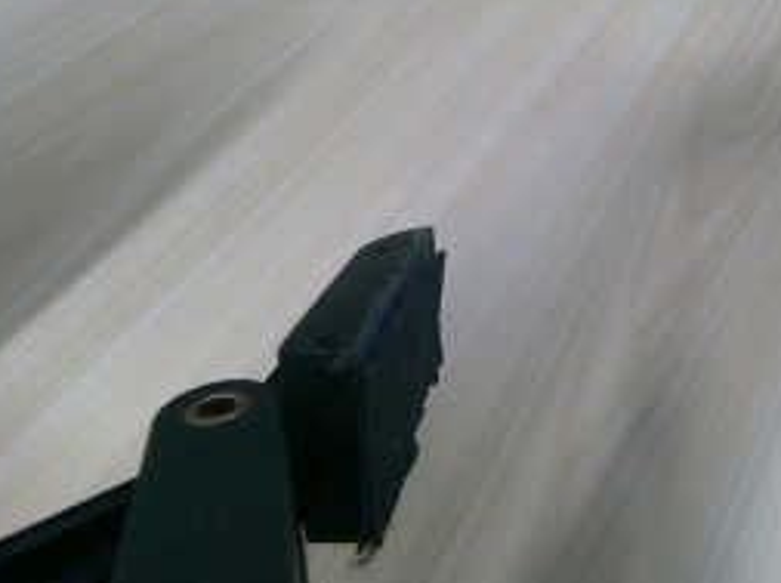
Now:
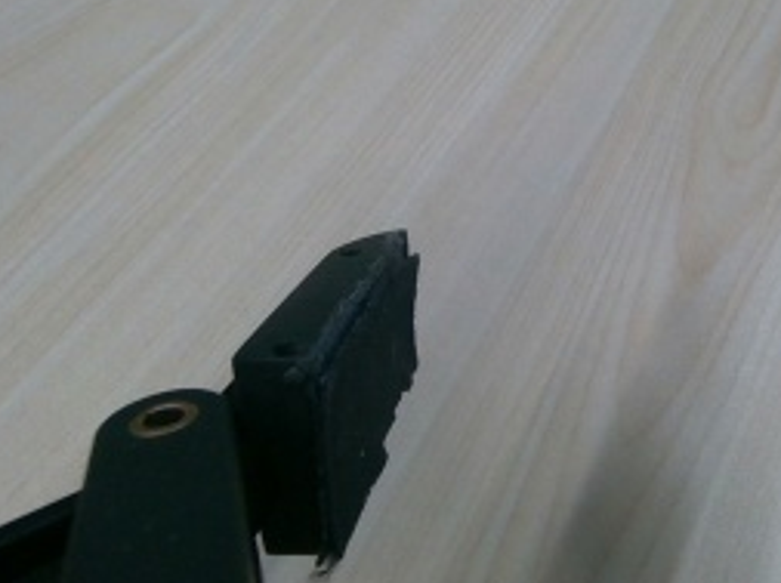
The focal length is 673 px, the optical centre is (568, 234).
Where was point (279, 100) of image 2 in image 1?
[373, 84]
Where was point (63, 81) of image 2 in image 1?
[211, 69]
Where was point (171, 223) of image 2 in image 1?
[293, 170]
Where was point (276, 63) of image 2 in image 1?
[371, 58]
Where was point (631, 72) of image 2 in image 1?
[651, 68]
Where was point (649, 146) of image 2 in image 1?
[664, 123]
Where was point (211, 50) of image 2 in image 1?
[321, 48]
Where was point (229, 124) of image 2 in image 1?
[336, 101]
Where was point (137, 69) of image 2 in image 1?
[265, 61]
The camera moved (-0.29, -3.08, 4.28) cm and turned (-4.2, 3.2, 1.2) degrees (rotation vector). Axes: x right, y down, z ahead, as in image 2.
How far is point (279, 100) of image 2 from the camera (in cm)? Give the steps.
Match in image 1: (373, 84)
Lens distortion: small
With the camera's turn undone = (373, 84) rotated by (4.2, -3.2, -1.2) degrees = (324, 33)
Shift in y = 33 − 100 = -67 px
Pixels from centre = 33 − 234 = -201 px
Depth = (focal length × move down − pixels from centre × move ahead) / shift = (673 × (-3.08) − (-201) × 4.28) / (-67) = (-2072.84 − (-860.28)) / (-67) = -1212.56 / (-67) = 18.1 cm
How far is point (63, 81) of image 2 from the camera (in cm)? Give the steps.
Match in image 1: (211, 69)
Lens distortion: small
With the camera's turn undone = (211, 69) rotated by (4.2, -3.2, -1.2) degrees = (149, 18)
Shift in x = 149 − 63 = 86 px
Pixels from centre = 149 − 568 = -419 px
Depth = (focal length × move right − pixels from centre × move ahead) / shift = (673 × (-0.29) − (-419) × 4.28) / 86 = (-195.17 − (-1793.32)) / 86 = 1598.15 / 86 = 18.6 cm
